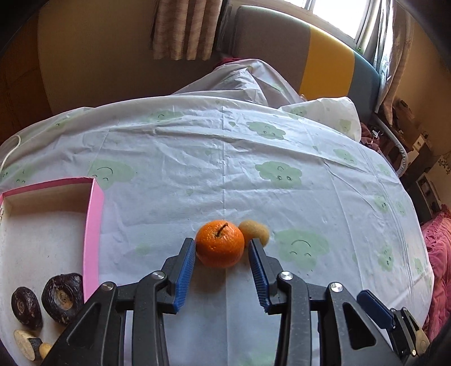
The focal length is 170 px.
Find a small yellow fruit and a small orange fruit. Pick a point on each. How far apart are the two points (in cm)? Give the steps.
Small yellow fruit: pixel (251, 229), depth: about 13.9 cm
Small orange fruit: pixel (220, 241), depth: about 12.0 cm
Gap in the image plane: about 2.6 cm
Depth gap = 13.9 - 12.0 = 1.9 cm
Straight-line distance = sqrt(gap in the image plane^2 + depth gap^2) = sqrt(2.6^2 + 1.9^2) = 3.2 cm
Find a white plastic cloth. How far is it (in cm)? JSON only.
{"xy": [174, 164], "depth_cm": 18.9}
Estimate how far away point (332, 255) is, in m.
0.157
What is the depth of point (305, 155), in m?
0.242
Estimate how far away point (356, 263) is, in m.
0.154
